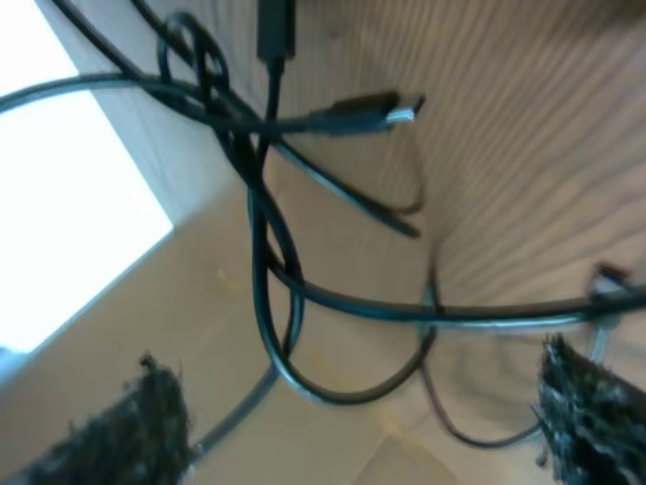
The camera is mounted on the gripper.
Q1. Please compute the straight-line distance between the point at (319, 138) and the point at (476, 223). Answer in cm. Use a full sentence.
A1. The vector from the point at (319, 138) to the point at (476, 223) has a length of 10.2 centimeters.

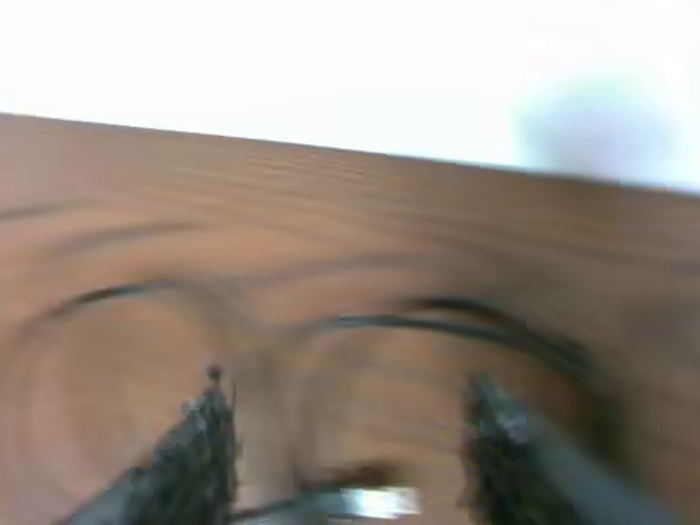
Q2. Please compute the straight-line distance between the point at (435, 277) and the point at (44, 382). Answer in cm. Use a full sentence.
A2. The vector from the point at (435, 277) to the point at (44, 382) has a length of 20.3 centimeters.

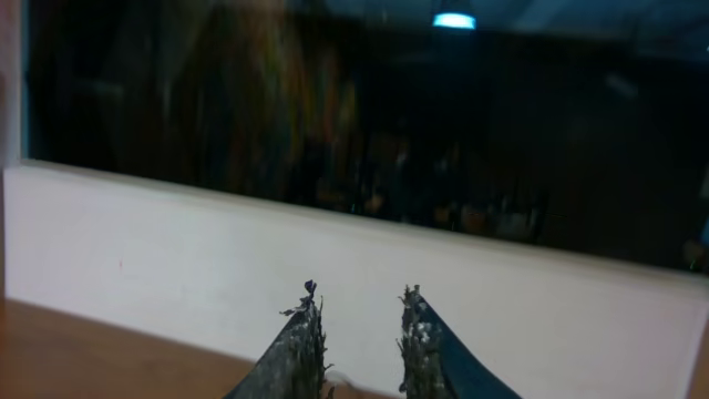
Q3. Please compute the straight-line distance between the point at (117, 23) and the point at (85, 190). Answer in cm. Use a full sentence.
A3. The vector from the point at (117, 23) to the point at (85, 190) has a length of 41.2 centimeters.

